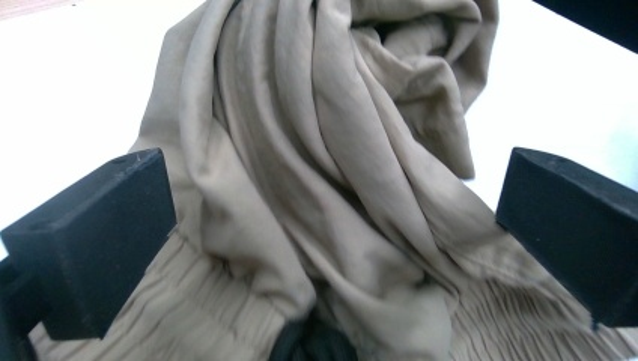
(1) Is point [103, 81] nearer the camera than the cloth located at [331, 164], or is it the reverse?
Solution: the cloth located at [331, 164]
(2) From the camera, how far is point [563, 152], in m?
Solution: approx. 0.233 m
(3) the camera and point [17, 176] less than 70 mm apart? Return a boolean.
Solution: false
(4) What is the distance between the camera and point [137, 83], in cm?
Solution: approx. 19.4 cm
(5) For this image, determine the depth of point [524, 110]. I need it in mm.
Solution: approx. 250 mm
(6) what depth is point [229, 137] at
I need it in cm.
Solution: approx. 11.9 cm
